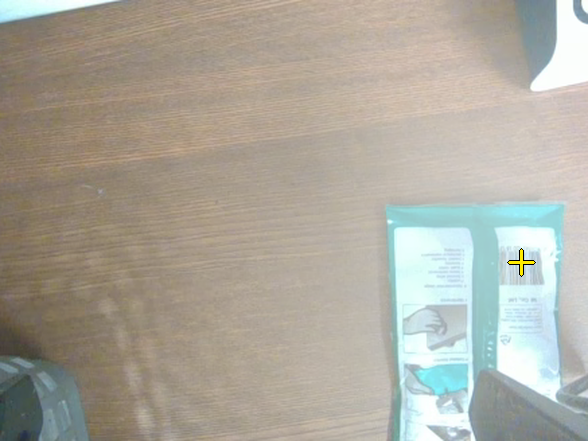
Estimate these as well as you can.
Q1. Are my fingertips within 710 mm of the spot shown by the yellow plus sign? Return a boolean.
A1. True

